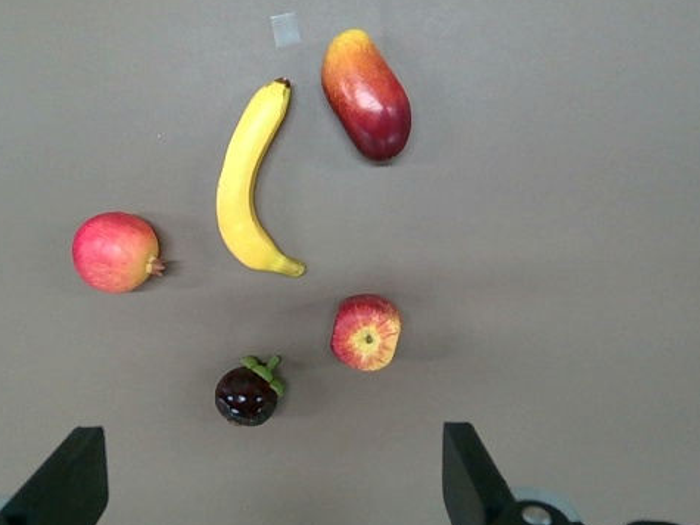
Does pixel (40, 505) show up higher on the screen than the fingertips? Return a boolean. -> False
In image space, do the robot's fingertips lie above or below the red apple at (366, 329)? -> Below
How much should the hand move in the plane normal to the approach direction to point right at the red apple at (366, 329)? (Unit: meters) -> Right 0.057 m, then down 0.068 m
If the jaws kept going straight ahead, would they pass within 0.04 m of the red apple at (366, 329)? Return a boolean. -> False
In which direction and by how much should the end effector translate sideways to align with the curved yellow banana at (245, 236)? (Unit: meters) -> Left 0.056 m
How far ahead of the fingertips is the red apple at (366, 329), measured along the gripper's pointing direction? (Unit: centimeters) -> 35.4 cm
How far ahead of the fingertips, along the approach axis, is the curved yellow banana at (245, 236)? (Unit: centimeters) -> 38.2 cm
